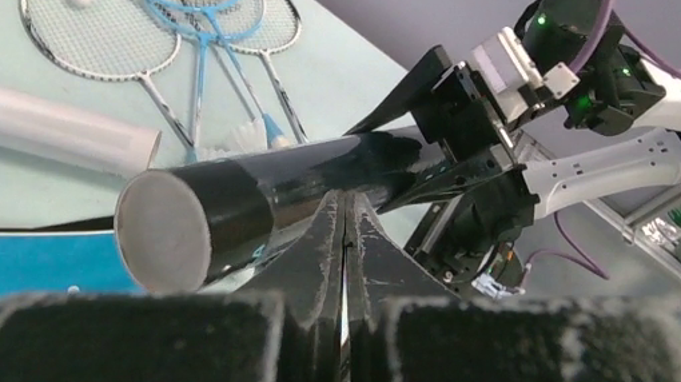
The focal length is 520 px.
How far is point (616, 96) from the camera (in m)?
0.455
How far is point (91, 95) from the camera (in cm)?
66.6
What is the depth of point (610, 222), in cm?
92.7
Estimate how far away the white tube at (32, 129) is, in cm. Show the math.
Physical size ~ 6.1 cm
Opposite edges: (26, 153), (40, 99)
Size in pixels = sqrt((40 - 26)**2 + (153 - 99)**2) = 56 px
Distance from the camera = focal length * physical size / size in pixels = 520 * 6.1 / 56 = 56.6 cm
